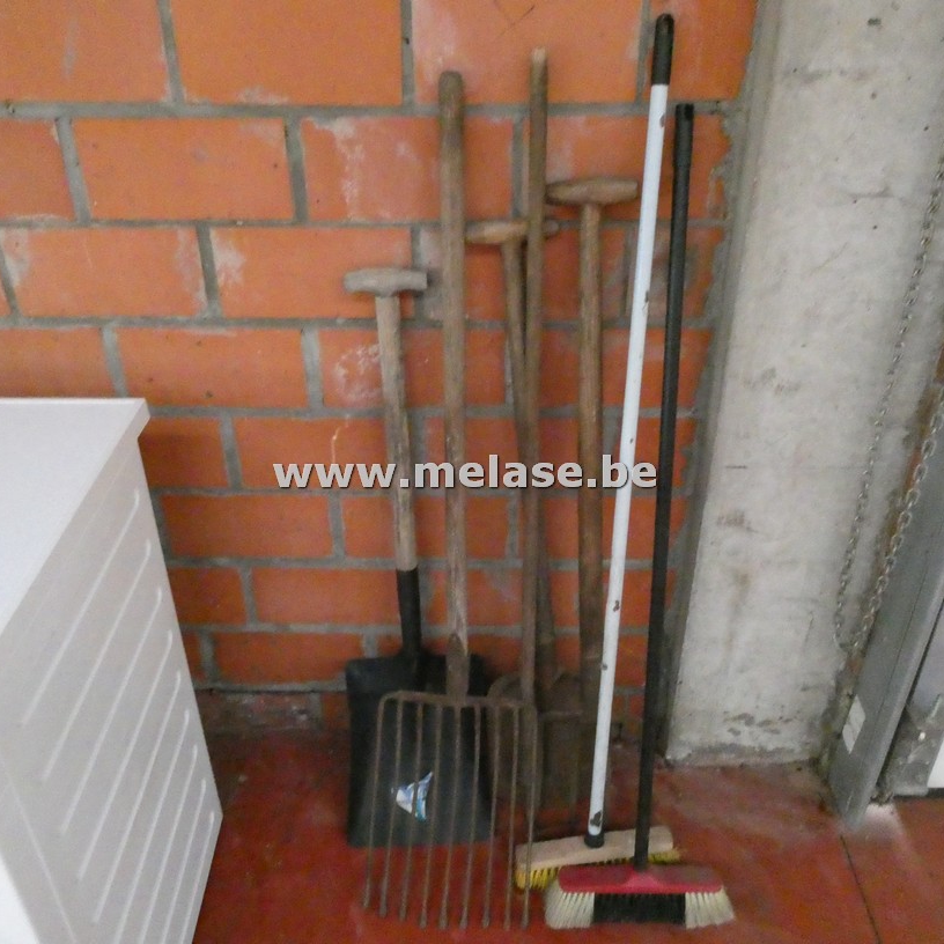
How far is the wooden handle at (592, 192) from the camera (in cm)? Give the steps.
Endpoints: (546, 192), (638, 192)
Actual size ≈ 12.7 cm
Size in pixels = 638 - 546 = 92 px
Focal length ≈ 870 px
Depth = focal length × actual size / size in pixels = 870 × 12.7 / 92 = 120.1 cm
